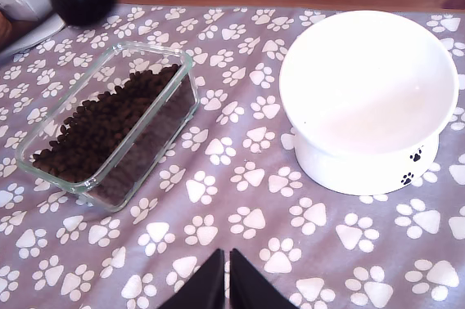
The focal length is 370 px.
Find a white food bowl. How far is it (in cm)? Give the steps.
Pixel: (371, 91)
Endpoints: (350, 12), (396, 189)
Apparent size = sqrt((396 - 350)^2 + (189 - 12)^2) = 183 px
Real size: about 14.9 cm
Distance from the camera = focal length * real size / apparent size = 370 * 14.9 / 183 = 30.1 cm
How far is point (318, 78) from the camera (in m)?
0.311
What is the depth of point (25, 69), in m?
0.583
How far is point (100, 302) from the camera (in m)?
0.316
